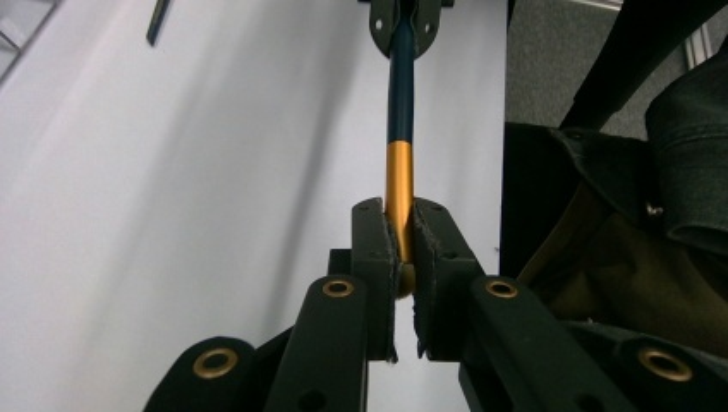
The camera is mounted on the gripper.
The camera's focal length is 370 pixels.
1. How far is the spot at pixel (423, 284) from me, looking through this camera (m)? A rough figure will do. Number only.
0.09
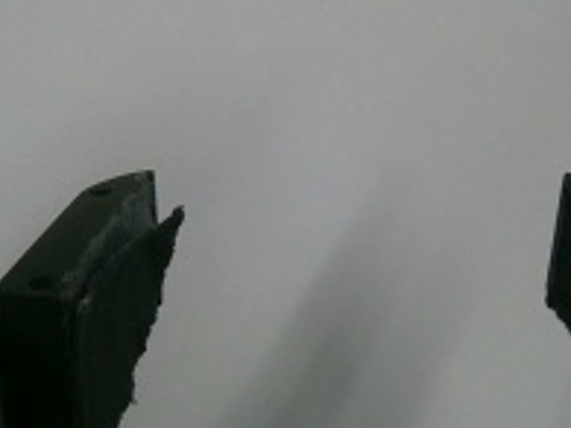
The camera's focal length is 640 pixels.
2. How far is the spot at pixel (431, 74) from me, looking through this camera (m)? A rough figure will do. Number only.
0.22
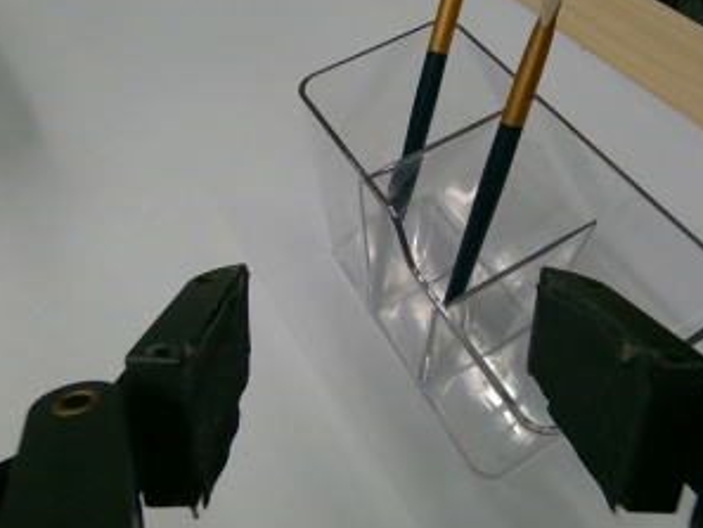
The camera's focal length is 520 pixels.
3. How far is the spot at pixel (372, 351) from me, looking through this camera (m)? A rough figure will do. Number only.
0.23
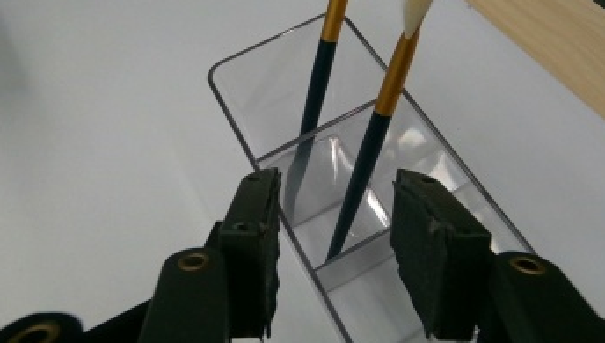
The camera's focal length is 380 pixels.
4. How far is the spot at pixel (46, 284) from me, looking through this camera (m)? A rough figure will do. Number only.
0.23
